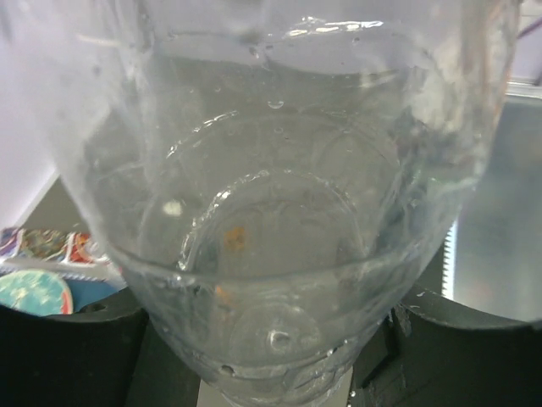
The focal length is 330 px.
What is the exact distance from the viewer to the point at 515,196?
23.92 inches

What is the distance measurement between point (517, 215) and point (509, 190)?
0.178ft

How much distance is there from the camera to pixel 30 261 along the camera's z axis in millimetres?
632

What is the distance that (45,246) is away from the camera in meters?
0.646

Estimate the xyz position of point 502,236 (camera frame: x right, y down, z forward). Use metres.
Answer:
(0.397, 0.056, 0.572)

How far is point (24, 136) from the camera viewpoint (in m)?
0.685

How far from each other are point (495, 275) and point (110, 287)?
66.2 centimetres

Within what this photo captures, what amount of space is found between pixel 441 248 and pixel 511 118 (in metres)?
0.370

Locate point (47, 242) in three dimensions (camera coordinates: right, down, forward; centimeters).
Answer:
(-45.3, 7.7, 64.9)

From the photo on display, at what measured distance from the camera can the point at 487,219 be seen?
1.936 ft

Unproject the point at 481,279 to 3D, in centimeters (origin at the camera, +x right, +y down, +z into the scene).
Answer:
(33.9, 12.4, 53.8)

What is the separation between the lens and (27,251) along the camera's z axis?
0.644 metres

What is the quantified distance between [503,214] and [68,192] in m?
0.876

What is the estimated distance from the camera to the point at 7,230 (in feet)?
2.215

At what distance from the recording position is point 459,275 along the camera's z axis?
1.788 feet

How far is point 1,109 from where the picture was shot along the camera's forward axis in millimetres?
635

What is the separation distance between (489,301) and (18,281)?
0.811 m
